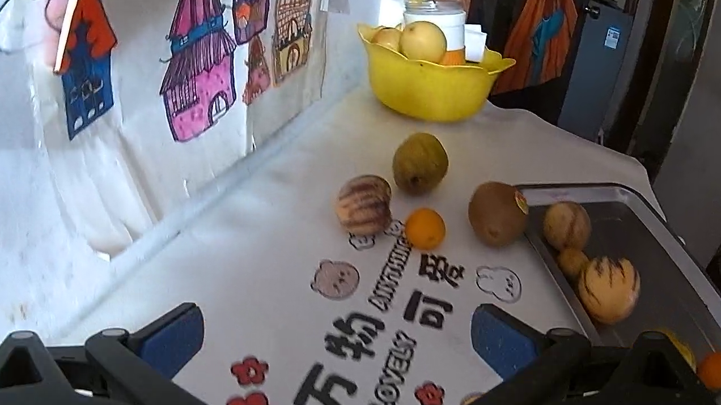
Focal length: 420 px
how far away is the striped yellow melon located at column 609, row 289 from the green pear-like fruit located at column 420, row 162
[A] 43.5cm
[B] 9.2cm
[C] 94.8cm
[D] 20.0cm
D
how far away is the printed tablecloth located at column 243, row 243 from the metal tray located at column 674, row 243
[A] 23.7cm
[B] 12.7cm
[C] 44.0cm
C
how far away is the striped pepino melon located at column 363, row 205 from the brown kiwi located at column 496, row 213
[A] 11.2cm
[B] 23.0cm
A
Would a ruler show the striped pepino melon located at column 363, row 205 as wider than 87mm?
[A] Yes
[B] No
B
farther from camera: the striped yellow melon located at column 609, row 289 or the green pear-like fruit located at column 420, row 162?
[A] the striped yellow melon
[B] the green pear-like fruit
B
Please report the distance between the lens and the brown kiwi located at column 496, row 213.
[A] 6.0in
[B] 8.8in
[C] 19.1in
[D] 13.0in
D
